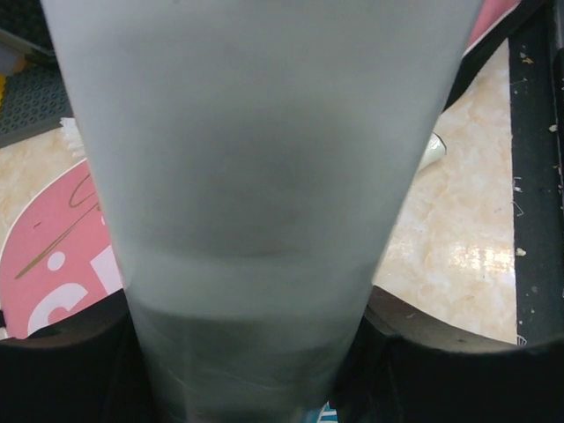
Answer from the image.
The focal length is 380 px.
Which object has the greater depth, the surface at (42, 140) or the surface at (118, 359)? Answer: the surface at (42, 140)
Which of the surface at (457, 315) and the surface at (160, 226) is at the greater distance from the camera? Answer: the surface at (457, 315)
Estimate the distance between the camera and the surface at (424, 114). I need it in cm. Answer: 5.8 centimetres
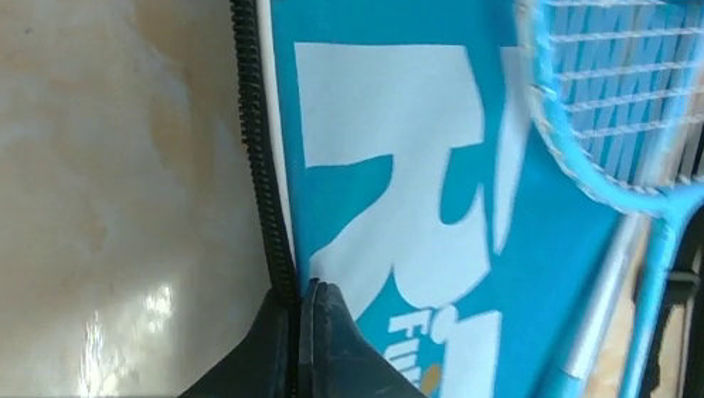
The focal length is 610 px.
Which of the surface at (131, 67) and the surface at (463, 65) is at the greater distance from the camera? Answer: the surface at (463, 65)
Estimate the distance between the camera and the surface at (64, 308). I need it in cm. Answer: 14.2 centimetres
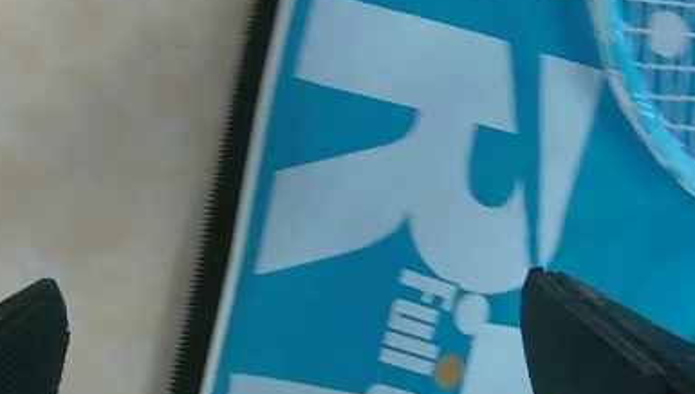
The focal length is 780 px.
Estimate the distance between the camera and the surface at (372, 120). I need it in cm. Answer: 24.7 centimetres
